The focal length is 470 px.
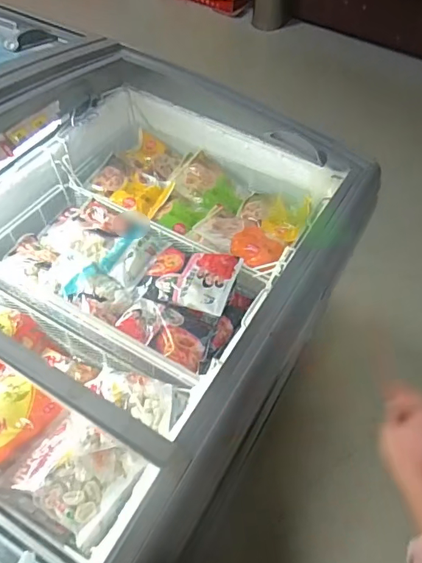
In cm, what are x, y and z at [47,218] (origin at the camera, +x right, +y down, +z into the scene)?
(-41.2, -15.9, 119.2)

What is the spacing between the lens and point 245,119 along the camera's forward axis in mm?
1224

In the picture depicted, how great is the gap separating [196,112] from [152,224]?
0.345 meters

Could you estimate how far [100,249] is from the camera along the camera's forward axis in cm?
111.3

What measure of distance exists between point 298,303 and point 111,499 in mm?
459

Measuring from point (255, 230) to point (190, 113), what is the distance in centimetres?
37.6

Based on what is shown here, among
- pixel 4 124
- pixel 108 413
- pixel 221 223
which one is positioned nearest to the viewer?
pixel 108 413

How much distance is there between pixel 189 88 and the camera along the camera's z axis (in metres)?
1.230

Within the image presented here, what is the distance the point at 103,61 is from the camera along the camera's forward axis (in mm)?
1195

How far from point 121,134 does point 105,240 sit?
1.282ft

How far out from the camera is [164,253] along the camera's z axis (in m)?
1.133

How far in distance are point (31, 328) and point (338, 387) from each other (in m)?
1.224

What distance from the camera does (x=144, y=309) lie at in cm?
103.6

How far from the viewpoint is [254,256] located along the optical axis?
1142 mm

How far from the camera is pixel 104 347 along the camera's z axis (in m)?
0.984

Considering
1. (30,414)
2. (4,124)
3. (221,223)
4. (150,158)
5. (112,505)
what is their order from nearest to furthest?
(112,505), (30,414), (4,124), (221,223), (150,158)

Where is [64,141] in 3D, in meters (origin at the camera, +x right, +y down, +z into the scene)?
(-0.359, -0.344, 1.161)

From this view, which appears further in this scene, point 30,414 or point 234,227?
point 234,227

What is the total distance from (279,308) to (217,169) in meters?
0.681

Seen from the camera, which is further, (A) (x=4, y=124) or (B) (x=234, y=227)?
(B) (x=234, y=227)

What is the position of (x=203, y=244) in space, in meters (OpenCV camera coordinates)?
(-0.018, -0.091, 1.172)

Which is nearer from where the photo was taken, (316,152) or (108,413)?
(108,413)

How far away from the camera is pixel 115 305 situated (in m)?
1.029
